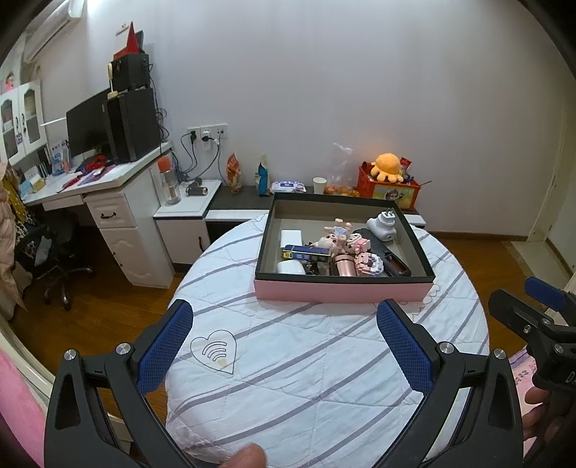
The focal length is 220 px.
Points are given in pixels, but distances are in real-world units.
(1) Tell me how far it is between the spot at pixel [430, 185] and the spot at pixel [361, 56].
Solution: distance from the spot at pixel [430, 185] to the spot at pixel [361, 56] is roughly 96.3 centimetres
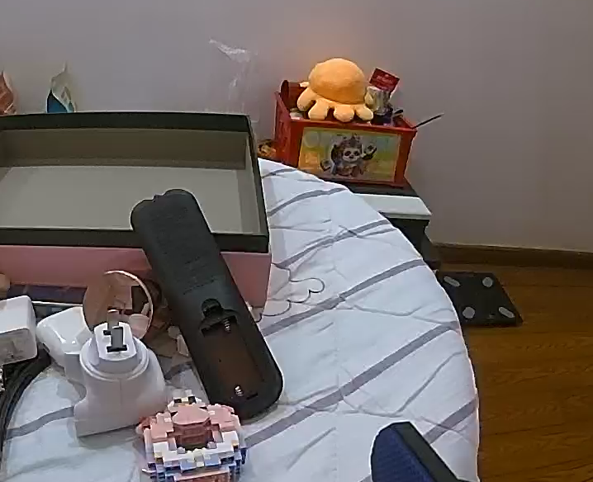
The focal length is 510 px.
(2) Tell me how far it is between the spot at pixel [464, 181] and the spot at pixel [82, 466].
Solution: distance from the spot at pixel [464, 181] to the spot at pixel [82, 466] is roughly 157.6 centimetres
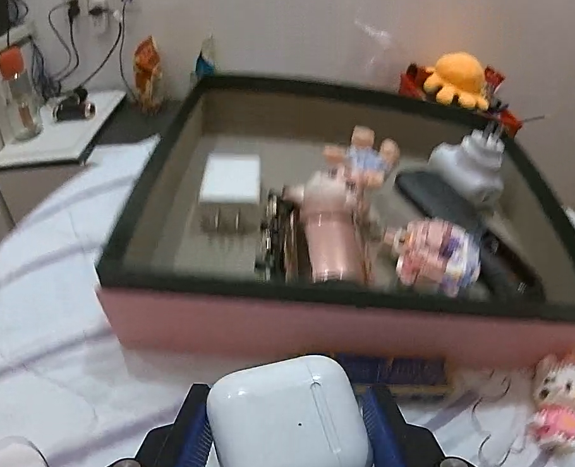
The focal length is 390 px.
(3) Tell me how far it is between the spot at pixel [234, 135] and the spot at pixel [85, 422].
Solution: distance from the spot at pixel [234, 135] to the spot at pixel [85, 422] is roughly 26.6 centimetres
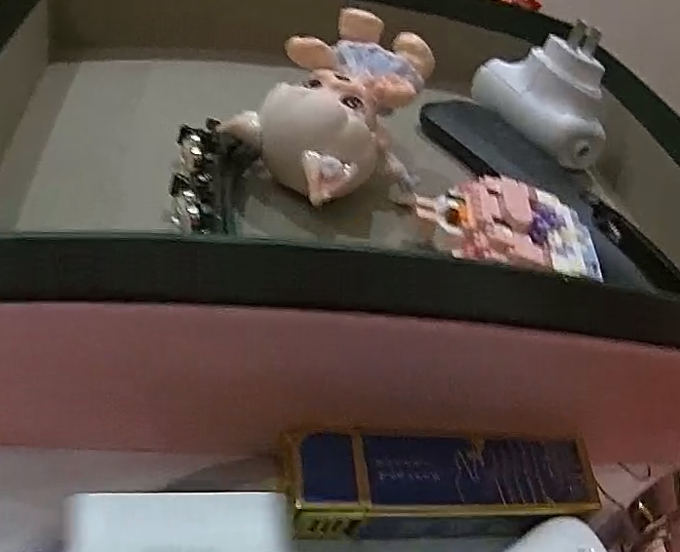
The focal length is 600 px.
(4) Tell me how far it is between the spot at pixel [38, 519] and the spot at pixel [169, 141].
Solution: distance from the spot at pixel [38, 519] to the spot at pixel [169, 141] is roughly 15.1 centimetres
